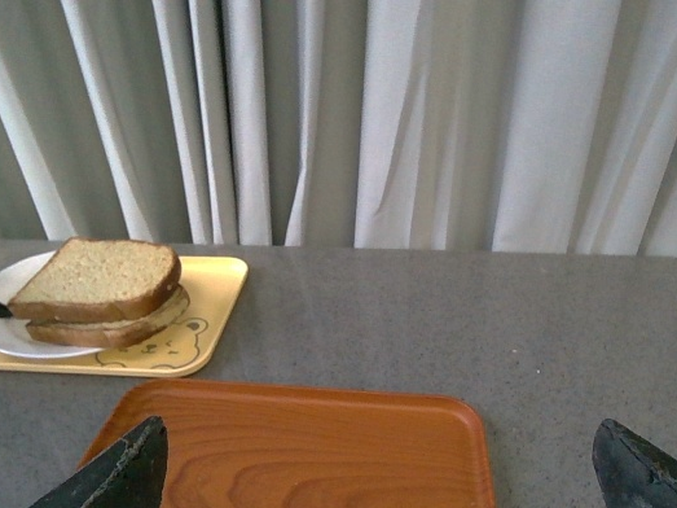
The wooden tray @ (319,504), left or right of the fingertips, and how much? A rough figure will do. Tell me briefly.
Roughly 2 cm to the left.
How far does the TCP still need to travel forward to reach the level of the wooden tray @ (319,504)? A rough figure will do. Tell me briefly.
Roughly 17 cm ahead of the tips.
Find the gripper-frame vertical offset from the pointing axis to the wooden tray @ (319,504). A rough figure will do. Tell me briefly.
Roughly 23 cm down.
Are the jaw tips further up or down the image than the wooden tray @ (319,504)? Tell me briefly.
The jaw tips are further up in the image.
